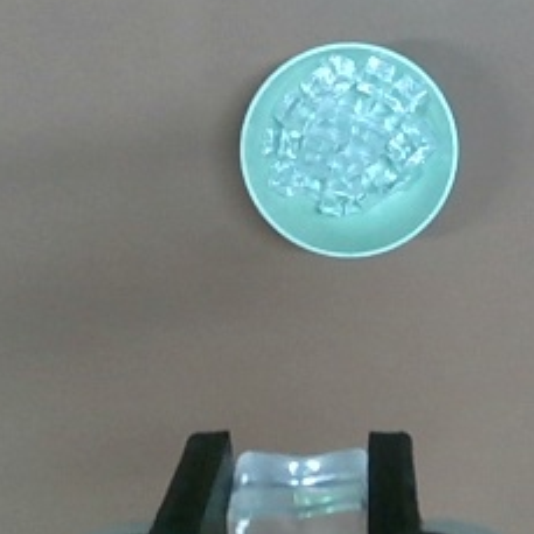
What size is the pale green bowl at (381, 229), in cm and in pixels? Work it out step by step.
Actual size ~ 13.6 cm
Edge pixels: (241, 150), (458, 150)
Apparent size = 458 - 241 = 217 px
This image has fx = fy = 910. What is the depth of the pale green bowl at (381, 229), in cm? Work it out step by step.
Distance = focal length * actual size / apparent size = 910 * 13.6 / 217 = 57.0 cm
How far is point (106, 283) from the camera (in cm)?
62.9
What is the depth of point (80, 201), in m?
0.619
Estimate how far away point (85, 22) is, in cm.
59.8
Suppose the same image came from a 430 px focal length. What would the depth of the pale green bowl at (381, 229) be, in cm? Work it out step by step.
Distance = focal length * actual size / apparent size = 430 * 13.6 / 217 = 26.9 cm
